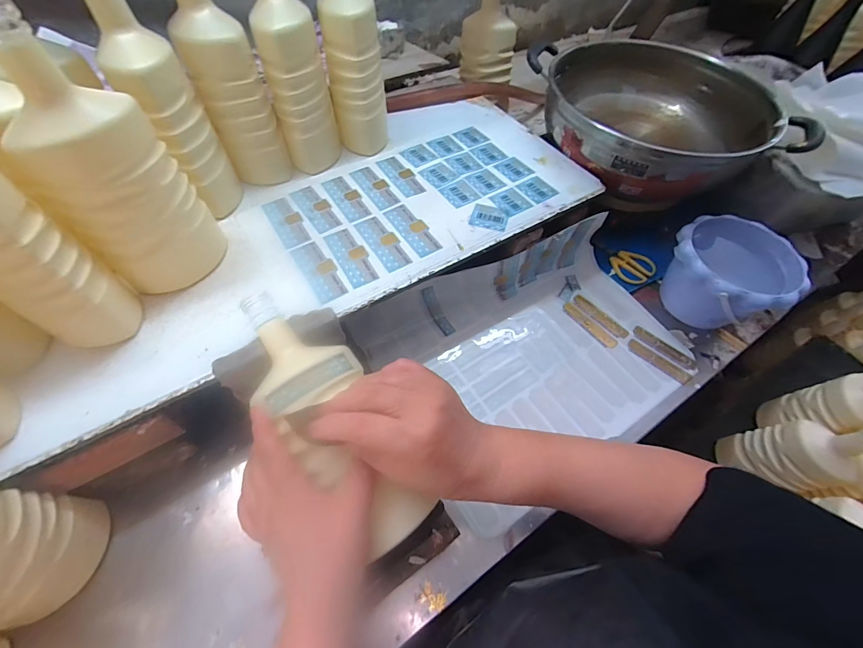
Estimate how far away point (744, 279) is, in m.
0.482
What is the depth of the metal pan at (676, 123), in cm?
57.4
